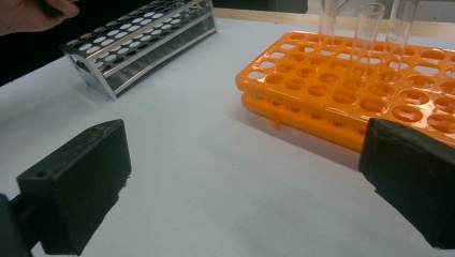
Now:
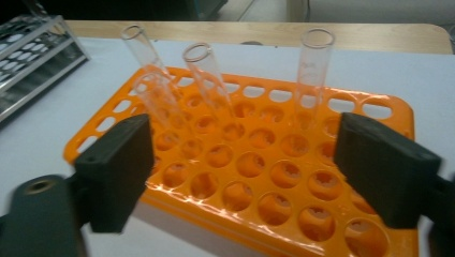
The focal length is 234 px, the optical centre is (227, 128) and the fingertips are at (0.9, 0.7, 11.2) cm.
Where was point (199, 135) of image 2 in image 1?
[357, 77]
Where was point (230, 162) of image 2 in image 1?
[392, 93]
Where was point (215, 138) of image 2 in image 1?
[374, 79]
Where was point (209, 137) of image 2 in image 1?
[368, 79]
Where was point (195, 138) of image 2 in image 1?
[356, 79]
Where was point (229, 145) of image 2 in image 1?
[388, 84]
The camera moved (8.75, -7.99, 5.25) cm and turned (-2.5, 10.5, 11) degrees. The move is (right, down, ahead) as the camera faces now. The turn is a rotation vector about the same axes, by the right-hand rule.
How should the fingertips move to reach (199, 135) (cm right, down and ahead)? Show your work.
Match in image 1: (357, 77)
Lens distortion: small
Corrected for the turn = (357, 77) rotated by (2.5, -10.5, -11) degrees = (295, 52)
Disparity in x = 295 − 199 = 96 px
Pixels from centre = 295 − 227 = 68 px
Depth = (focal length × move right − pixels from centre × move ahead) ÷ disparity = (234 × 8.75 − 68 × 5.25) ÷ 96 = (2047.5 − 357) ÷ 96 = 1690.5 ÷ 96 = 17.6 cm
Right of the camera = (x − centre x) × depth ÷ focal length = (199 − 227) × 17.6 ÷ 234 = -2.1 cm
Down from the camera = (y − centre y) × depth ÷ focal length = (135 − 128) × 17.6 ÷ 234 = 0.5 cm
Offset = (right, down, depth) − fingertips = (-2.1, 0.5, 17.6) − (0.9, 0.7, 11.2) = (-3.0, -0.2, 6.4) cm
Would closing now pinch that exact spot? no
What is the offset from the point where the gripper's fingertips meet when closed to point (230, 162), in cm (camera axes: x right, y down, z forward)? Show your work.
Match in image 1: (392, 93)
Lens distortion: small
Corrected for the turn = (392, 93) rotated by (2.5, -10.5, -11) degrees = (327, 62)
Disparity in y = 62 − 162 = -100 px
Pixels from centre = 62 − 128 = -66 px
Depth = (focal length × move down − pixels from centre × move ahead) ÷ disparity = (234 × (-7.99) − (-66) × 5.25) ÷ (-100) = (-1869.66 − (-346.5)) ÷ (-100) = -1523.16 ÷ (-100) = 15.2 cm
Right of the camera = (x − centre x) × depth ÷ focal length = (230 − 227) × 15.2 ÷ 234 = 0.2 cm
Down from the camera = (y − centre y) × depth ÷ focal length = (162 − 128) × 15.2 ÷ 234 = 2.2 cm
Offset = (right, down, depth) − fingertips = (0.2, 2.2, 15.2) − (0.9, 0.7, 11.2) = (-0.7, 1.5, 4.0) cm
Would closing now pinch that exact spot? no
